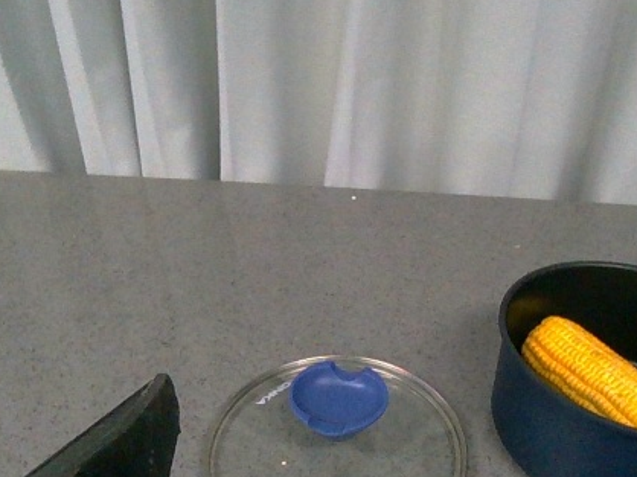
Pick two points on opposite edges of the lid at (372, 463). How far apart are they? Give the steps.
Actual span ≈ 16.6 cm
Opposite edges: (204, 463), (467, 463)
Span in the image = 467 − 204 = 263 px
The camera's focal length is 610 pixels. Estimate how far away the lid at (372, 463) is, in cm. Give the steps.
Distance = focal length × actual span ÷ span in the image = 610 × 16.6 ÷ 263 = 38.5 cm
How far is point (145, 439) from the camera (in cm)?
8.7
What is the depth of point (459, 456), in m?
0.395
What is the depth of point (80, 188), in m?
0.747
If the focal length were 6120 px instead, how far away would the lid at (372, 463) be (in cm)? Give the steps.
Distance = focal length × actual span ÷ span in the image = 6120 × 16.6 ÷ 263 = 386.3 cm
